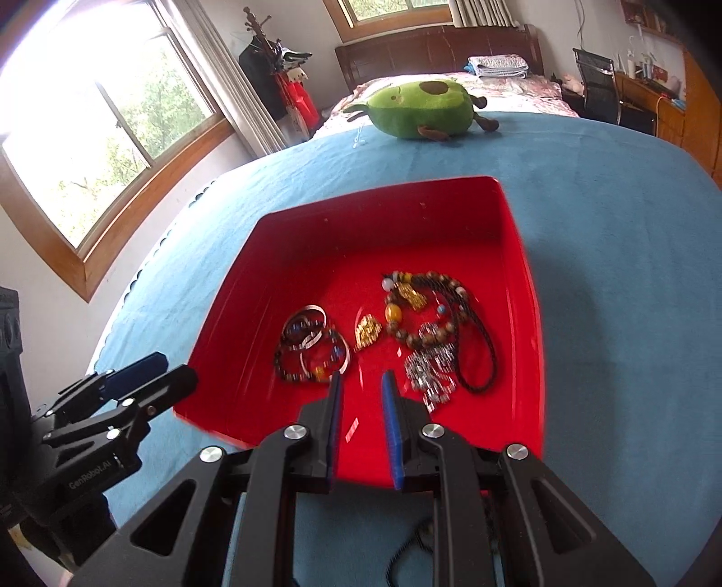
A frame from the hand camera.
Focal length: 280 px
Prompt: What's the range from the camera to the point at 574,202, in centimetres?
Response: 22.7cm.

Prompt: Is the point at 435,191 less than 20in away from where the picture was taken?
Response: Yep.

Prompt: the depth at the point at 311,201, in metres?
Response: 0.388m.

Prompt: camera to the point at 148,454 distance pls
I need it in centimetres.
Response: 23.6cm.

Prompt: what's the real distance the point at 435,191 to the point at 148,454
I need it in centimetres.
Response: 44.0cm.

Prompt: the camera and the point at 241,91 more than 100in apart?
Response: Nope.

